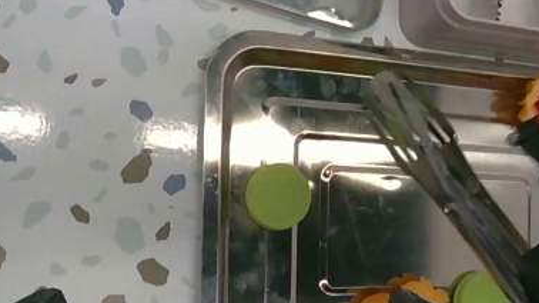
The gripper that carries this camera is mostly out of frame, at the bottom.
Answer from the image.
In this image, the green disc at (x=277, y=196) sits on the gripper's right.
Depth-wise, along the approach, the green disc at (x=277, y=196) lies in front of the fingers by 17.1 centimetres.
